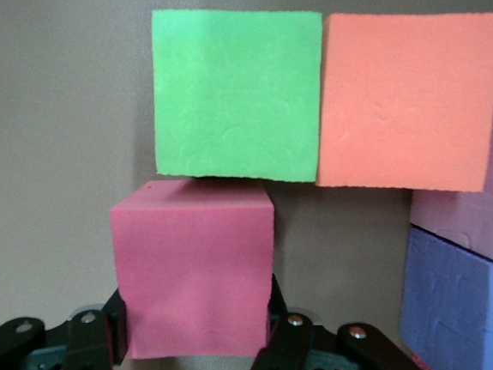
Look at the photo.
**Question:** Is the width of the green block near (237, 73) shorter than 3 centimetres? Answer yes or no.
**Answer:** no

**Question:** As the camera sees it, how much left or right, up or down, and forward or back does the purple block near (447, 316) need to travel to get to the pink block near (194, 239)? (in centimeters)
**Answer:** 10.7 left, then 3.8 up, then 2.4 back

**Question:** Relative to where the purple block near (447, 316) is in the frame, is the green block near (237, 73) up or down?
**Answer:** up

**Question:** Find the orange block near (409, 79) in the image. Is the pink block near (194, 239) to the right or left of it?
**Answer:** left

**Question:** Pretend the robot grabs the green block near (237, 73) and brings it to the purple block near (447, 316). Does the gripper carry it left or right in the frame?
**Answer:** right

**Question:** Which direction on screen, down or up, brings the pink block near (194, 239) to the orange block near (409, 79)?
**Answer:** up

